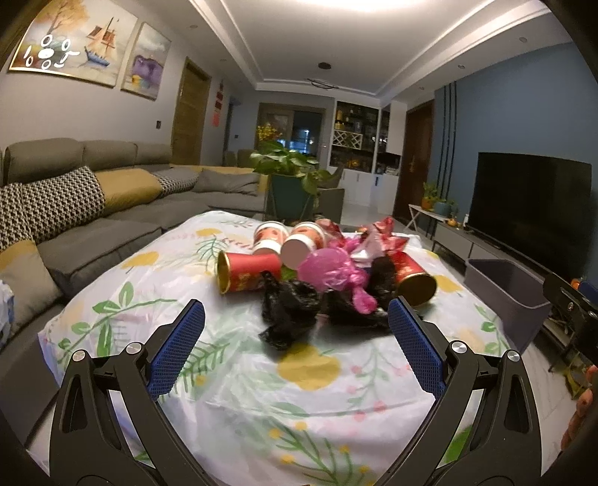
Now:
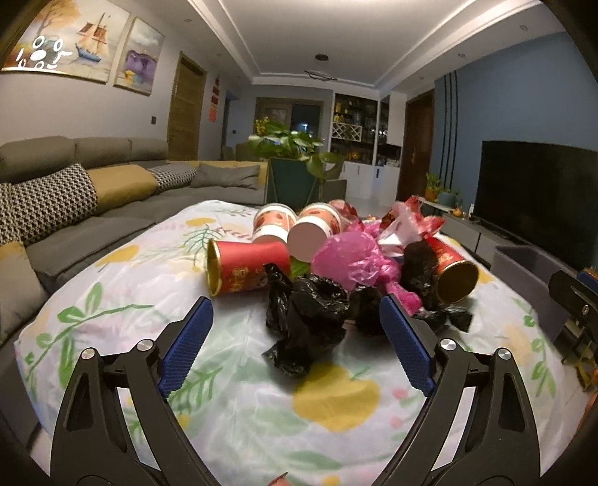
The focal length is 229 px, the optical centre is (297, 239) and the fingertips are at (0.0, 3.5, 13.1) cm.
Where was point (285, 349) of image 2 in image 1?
[274, 331]
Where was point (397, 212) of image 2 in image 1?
[368, 232]
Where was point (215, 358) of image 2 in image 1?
[225, 336]
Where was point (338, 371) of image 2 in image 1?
[311, 348]
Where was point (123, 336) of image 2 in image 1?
[155, 322]
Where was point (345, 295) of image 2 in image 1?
[317, 295]
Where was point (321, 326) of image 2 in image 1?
[298, 314]
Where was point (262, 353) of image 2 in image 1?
[258, 334]
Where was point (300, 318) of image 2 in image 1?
[284, 309]
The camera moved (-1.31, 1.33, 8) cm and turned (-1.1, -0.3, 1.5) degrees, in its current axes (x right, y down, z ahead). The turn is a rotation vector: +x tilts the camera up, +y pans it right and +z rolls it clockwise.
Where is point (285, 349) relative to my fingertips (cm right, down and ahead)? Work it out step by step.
Same point in image 1: (274, 331)
Lens distortion: small
Corrected for the turn = (274, 331) rotated by (1.1, 0.3, -1.5) degrees = (278, 326)
Disparity in y = 326 - 349 = -23 px
Pixels from centre = 326 - 239 = 87 px
Depth = (focal length * move down - pixels from centre * move ahead) / disparity = (229 * 1.33 - 87 * 8) / (-23) = (304.57 - 696) / (-23) = -391.43 / (-23) = 17.0 cm
Right of the camera: about -1.0 cm
Down from the camera: about 9.0 cm
Offset = (right, down, depth) - fingertips = (-1.0, 9.0, 17.0) - (0.0, 3.5, 13.1) = (-1.0, 5.5, 3.9) cm
Between the fingers? no
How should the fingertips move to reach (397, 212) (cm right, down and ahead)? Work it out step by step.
Same point in image 1: (368, 232)
Lens distortion: too large to triangulate
Estimated depth: about 27.4 cm
Right of the camera: about 13.0 cm
Down from the camera: about -3.4 cm
Offset = (right, down, depth) - fingertips = (13.0, -3.4, 27.4) - (0.0, 3.5, 13.1) = (13.0, -6.9, 14.3) cm
Between the fingers? no
